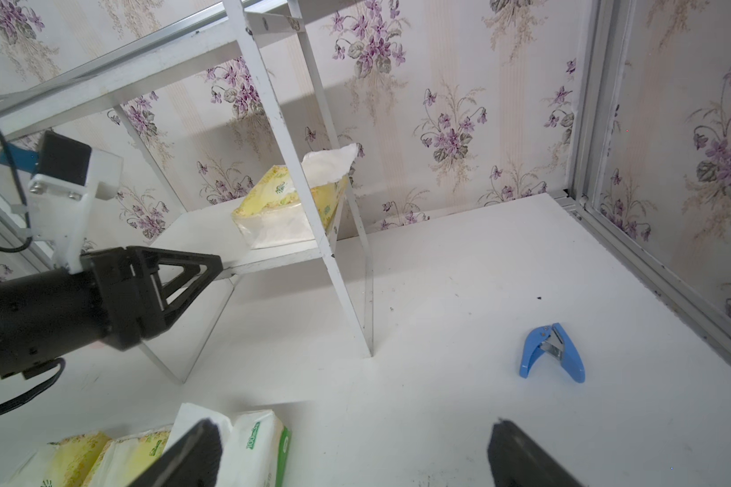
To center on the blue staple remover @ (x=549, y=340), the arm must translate right.
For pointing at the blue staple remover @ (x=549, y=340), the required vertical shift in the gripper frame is down.
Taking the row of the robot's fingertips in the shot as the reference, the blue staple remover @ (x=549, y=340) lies above it.
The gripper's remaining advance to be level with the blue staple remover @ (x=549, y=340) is 184 millimeters.
